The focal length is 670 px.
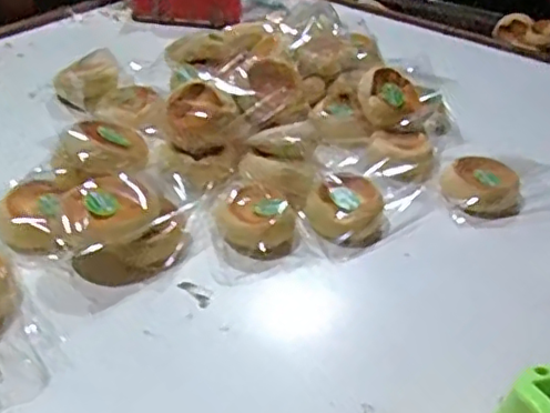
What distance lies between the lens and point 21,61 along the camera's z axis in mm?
1151

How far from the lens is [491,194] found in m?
0.855

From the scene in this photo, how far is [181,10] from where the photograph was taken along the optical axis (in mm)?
1311

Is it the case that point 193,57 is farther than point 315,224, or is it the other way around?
point 193,57

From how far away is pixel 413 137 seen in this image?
3.016 ft

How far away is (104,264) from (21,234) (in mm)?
104

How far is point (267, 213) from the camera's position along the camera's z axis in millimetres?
755

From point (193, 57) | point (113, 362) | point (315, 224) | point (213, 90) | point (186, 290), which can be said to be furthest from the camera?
point (193, 57)

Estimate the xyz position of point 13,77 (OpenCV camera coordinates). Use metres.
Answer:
(-0.420, -0.208, 1.090)

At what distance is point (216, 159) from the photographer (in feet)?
2.716

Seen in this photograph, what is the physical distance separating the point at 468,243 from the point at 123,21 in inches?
33.79

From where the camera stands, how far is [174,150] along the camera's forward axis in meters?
0.822

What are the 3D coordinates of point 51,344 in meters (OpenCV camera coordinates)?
(-0.203, 0.126, 0.616)

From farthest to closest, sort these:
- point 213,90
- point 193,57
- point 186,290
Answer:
1. point 193,57
2. point 213,90
3. point 186,290

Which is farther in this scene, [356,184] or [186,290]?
[356,184]

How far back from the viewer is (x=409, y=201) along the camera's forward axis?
853 mm

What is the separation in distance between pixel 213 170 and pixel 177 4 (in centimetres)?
60.8

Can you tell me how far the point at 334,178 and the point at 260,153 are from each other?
0.358 feet

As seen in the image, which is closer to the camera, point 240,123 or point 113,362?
point 113,362

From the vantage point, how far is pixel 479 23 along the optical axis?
1.845 meters

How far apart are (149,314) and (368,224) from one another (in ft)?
0.896

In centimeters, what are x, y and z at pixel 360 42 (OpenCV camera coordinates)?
(15.4, -29.3, 119.7)

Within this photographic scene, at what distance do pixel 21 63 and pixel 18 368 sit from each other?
2.292 ft
